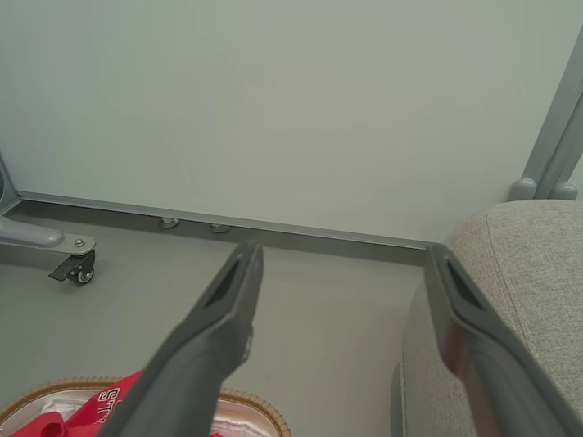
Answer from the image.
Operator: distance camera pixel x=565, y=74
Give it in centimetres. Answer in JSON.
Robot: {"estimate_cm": 53.7}
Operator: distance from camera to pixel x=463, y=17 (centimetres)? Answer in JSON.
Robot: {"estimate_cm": 52.2}
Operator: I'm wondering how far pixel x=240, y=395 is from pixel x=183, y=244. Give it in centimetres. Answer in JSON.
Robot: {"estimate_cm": 47.4}
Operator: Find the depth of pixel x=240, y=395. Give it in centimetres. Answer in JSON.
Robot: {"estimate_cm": 41.1}
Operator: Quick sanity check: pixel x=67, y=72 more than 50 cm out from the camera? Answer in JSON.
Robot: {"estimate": true}
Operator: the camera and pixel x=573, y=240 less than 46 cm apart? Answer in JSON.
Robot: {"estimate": true}
